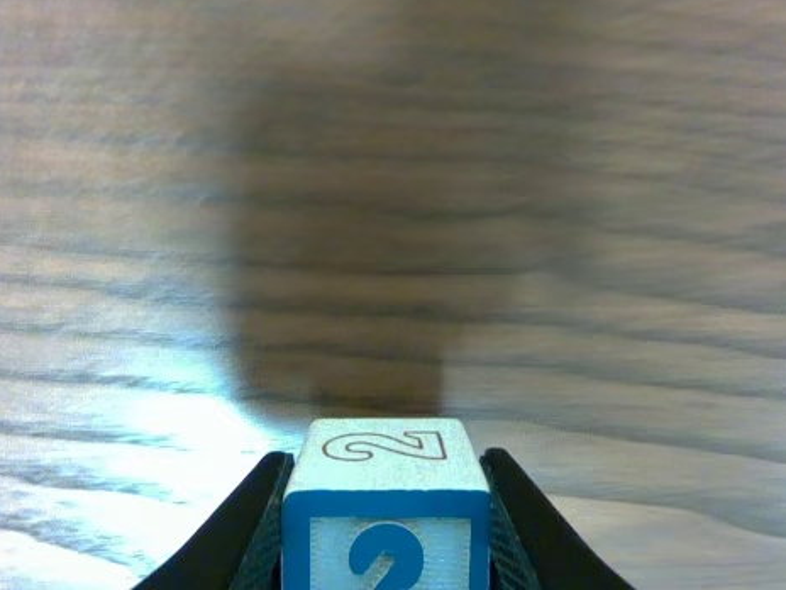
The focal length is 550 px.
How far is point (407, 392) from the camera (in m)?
0.120
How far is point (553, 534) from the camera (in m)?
0.065
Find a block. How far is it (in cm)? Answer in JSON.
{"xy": [385, 502], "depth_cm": 7.5}
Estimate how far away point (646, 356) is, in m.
0.121
